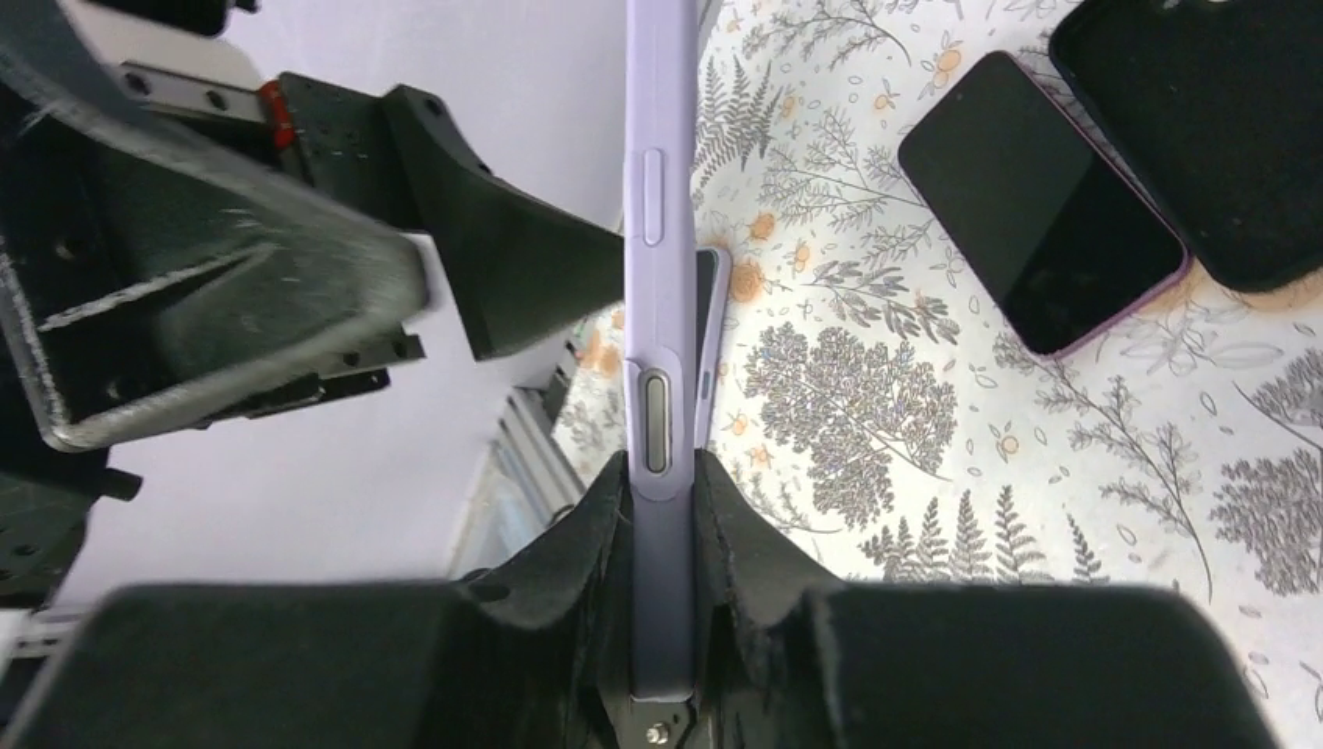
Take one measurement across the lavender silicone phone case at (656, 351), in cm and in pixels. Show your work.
Physical span: about 1.2 cm
Endpoints: (626, 351), (693, 351)
Span in the image = 693 - 626 = 67 px
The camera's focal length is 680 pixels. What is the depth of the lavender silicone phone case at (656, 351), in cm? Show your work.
Distance from the camera = focal length * physical span / span in the image = 680 * 1.2 / 67 = 12.2 cm
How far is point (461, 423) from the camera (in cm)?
73.3
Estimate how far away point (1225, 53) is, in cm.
25.7
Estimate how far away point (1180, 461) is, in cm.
25.7
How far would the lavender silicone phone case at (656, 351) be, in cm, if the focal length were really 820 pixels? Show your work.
Distance from the camera = focal length * physical span / span in the image = 820 * 1.2 / 67 = 14.7 cm
